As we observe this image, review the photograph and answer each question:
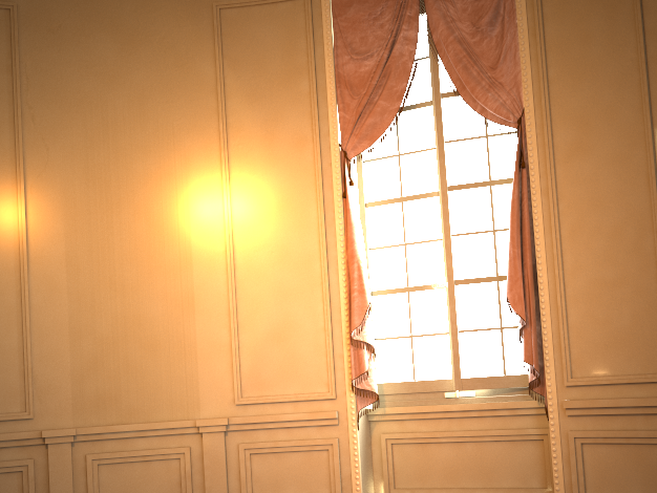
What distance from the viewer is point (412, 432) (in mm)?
6203

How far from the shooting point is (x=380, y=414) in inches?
248

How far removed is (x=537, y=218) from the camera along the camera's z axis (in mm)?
5642

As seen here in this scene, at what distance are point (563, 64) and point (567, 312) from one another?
1.48 meters

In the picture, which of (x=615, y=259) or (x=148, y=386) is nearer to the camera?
(x=615, y=259)

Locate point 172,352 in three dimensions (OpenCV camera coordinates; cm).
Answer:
(-107, 73, 635)

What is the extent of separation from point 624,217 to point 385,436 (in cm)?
220

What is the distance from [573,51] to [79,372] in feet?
12.4

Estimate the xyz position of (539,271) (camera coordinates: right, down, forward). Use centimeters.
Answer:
(128, 15, 560)

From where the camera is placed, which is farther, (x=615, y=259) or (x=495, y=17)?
(x=495, y=17)

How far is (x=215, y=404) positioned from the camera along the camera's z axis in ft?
20.7

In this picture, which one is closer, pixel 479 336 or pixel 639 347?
pixel 639 347

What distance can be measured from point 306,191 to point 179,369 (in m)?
1.50

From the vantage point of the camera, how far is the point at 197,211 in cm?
650

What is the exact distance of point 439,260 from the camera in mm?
6236

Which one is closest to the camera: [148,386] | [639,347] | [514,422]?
[639,347]

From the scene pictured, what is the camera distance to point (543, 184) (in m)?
5.65

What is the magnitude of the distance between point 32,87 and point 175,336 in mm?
1948

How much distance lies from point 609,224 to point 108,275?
10.8 feet

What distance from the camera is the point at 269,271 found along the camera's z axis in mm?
6399

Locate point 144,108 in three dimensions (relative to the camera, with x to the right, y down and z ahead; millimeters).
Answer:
(-1279, -953, 6591)

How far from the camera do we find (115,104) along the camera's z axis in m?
6.58

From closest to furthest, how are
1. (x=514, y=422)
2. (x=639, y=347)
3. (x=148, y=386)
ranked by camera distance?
(x=639, y=347)
(x=514, y=422)
(x=148, y=386)
